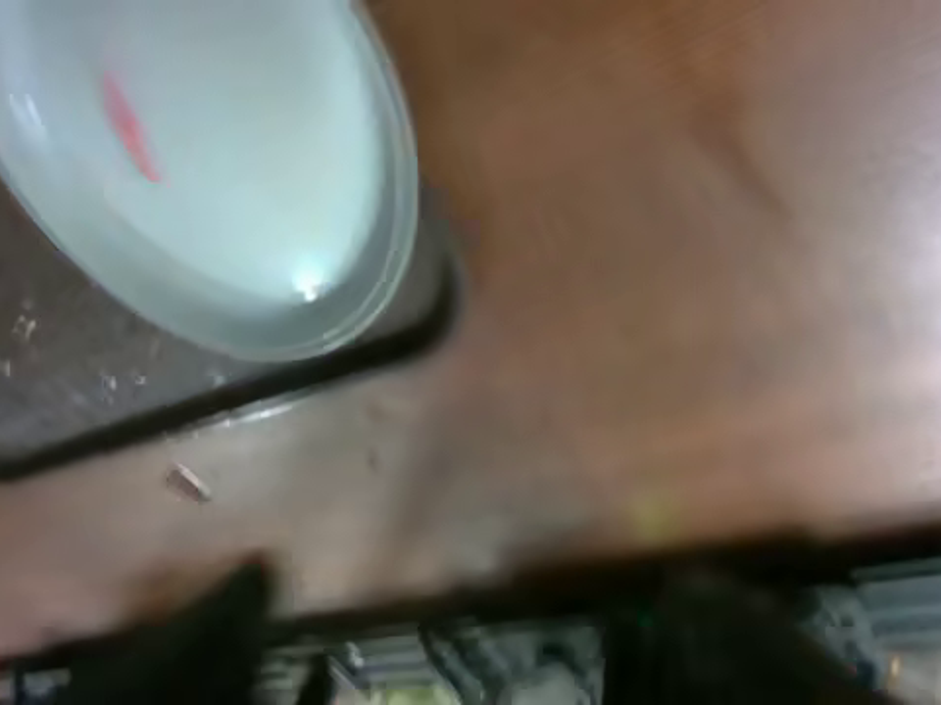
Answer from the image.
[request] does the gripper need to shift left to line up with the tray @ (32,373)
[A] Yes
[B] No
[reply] A
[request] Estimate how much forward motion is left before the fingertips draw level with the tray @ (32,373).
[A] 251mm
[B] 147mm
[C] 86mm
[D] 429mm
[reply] A
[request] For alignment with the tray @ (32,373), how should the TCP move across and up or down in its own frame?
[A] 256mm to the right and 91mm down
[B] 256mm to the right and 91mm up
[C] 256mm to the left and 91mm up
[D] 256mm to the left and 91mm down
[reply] D
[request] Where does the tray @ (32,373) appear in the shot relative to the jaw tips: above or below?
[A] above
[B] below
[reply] A
